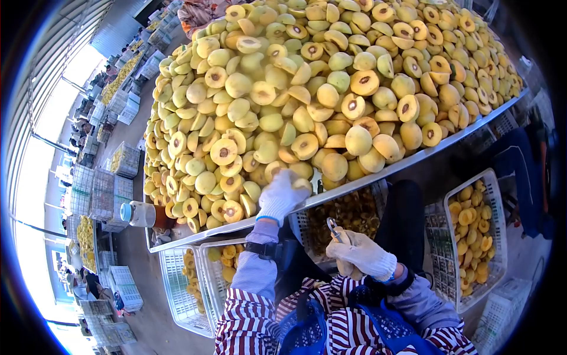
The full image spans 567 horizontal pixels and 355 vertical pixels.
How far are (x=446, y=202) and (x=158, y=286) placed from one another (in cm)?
208.3

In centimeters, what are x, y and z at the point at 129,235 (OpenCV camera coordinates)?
(-170.3, 67.9, 139.5)

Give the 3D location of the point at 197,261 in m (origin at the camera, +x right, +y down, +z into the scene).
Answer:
(-0.399, 0.403, 0.714)

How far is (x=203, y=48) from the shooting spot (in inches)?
15.31

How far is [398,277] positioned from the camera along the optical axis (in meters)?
0.23

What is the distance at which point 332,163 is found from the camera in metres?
0.42

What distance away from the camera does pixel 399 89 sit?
348mm

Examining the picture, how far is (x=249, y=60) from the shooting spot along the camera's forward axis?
42.5cm

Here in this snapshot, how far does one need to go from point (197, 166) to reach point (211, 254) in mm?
472

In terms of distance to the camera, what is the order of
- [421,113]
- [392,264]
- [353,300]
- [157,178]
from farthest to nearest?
[157,178]
[421,113]
[353,300]
[392,264]

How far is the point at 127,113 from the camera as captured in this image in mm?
2072

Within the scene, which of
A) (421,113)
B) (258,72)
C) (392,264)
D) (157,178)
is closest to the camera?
(392,264)

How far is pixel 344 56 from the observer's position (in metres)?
0.38

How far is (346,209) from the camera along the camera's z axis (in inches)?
30.48

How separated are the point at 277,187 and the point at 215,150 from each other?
20.1 cm

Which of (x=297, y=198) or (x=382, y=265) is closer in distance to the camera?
(x=382, y=265)

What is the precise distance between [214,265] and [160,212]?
34.5 centimetres

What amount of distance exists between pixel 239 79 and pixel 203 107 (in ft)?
0.48

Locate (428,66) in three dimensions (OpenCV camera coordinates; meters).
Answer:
(0.449, -0.334, 0.348)

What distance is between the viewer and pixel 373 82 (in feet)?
1.18

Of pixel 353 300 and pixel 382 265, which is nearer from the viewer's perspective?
pixel 382 265

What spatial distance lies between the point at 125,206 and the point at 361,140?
2.498 ft
